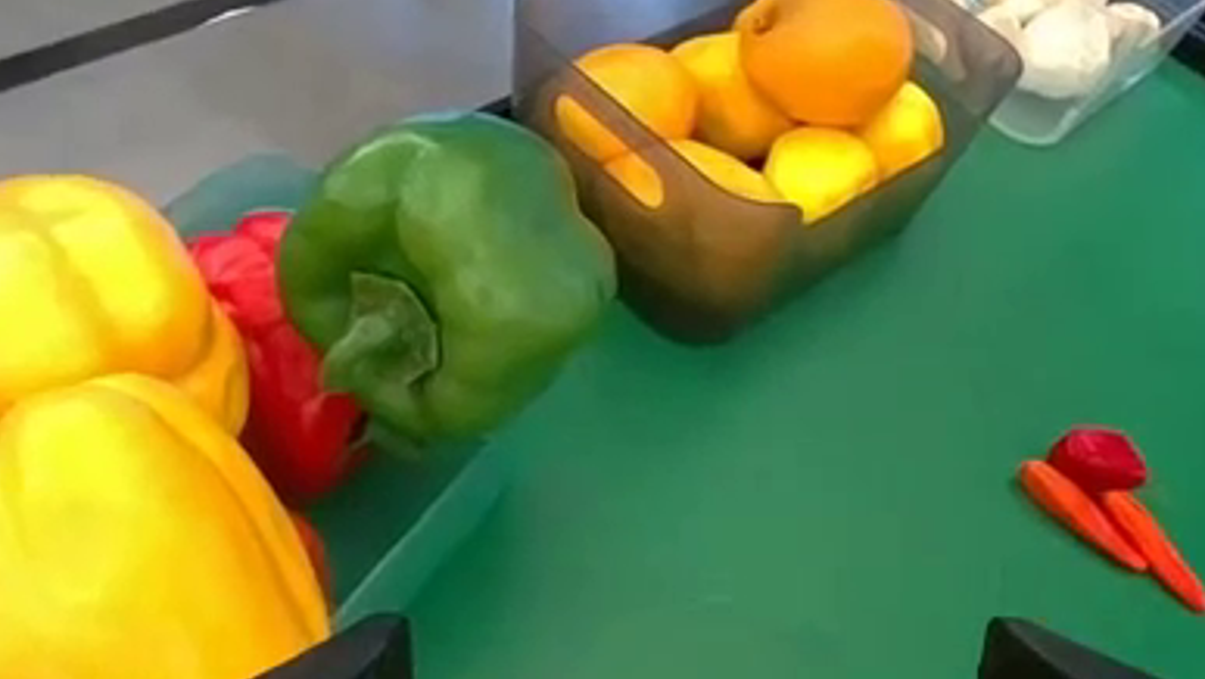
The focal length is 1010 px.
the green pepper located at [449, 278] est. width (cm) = 7
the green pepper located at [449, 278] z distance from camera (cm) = 23
